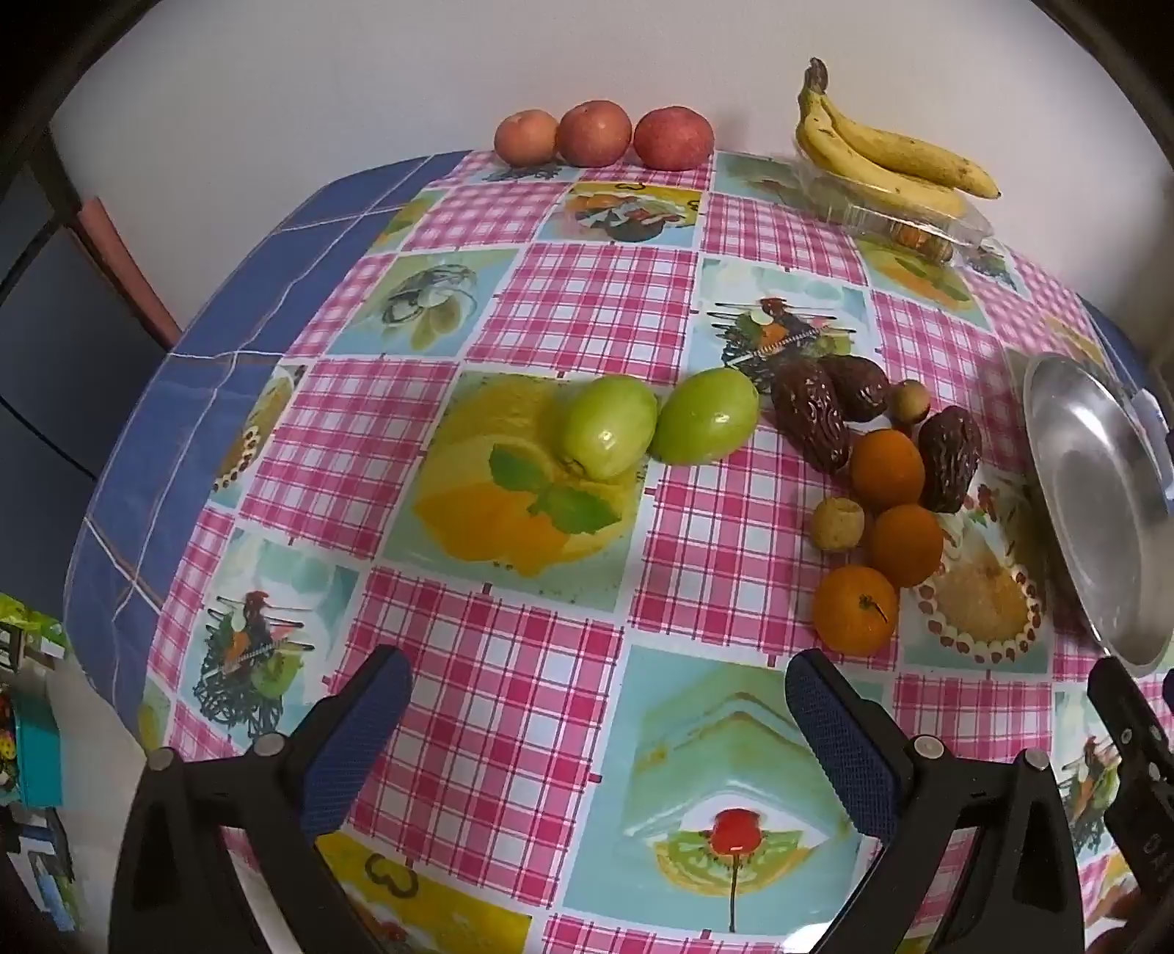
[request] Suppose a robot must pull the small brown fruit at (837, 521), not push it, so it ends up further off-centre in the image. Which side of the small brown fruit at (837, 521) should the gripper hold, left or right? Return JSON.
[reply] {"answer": "right"}
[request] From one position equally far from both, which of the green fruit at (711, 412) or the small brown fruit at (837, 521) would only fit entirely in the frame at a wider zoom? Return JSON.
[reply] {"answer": "the green fruit"}
